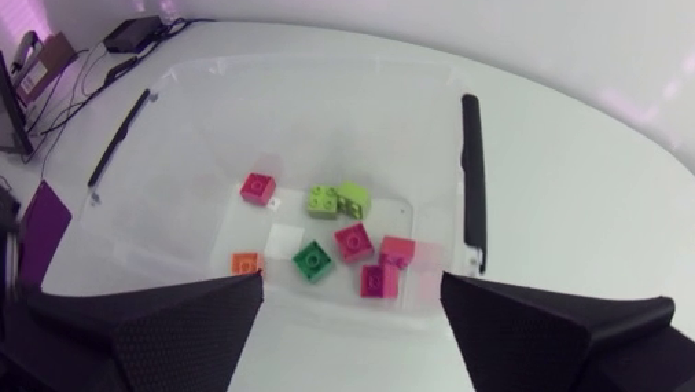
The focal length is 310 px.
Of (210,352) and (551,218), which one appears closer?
(210,352)

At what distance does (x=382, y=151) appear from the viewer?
29.8 centimetres

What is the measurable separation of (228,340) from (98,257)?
1.484 ft

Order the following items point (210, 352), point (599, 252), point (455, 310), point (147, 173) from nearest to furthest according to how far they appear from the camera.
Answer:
point (210, 352)
point (455, 310)
point (147, 173)
point (599, 252)

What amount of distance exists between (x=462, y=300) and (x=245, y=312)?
0.068 meters

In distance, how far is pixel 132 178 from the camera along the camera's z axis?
0.232 metres

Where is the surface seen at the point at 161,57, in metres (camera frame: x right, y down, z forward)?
(-0.463, -0.344, 0.620)

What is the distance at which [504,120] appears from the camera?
1.327 feet

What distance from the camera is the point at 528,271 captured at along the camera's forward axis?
29.7 cm

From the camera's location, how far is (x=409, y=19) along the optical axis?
0.484 m

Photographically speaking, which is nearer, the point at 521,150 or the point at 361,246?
the point at 361,246

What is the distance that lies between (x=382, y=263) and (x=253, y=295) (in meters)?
0.214

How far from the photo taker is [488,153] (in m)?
0.379

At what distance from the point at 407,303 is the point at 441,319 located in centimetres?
18.0

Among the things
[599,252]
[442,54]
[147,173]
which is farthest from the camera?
[442,54]

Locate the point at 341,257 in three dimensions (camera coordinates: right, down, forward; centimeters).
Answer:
(-0.7, 6.6, 33.0)

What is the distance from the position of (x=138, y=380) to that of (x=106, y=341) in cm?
1.1

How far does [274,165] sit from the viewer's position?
0.348 meters

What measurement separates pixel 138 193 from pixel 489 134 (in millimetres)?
424

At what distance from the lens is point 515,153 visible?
37.4 cm

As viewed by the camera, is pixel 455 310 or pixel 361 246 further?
pixel 361 246

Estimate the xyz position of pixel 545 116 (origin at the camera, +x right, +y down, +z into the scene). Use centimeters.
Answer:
(30.6, -12.5, 40.3)

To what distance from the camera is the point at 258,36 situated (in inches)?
22.96
